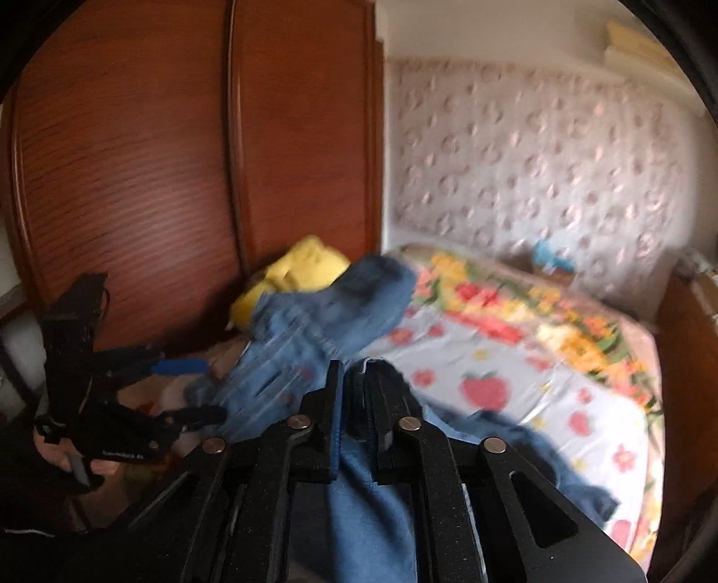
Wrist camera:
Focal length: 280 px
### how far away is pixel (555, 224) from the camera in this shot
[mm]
The depth is 1481 millimeters.

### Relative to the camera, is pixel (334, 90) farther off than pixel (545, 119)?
No.

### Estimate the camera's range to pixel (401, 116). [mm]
1843 millimeters from the camera.

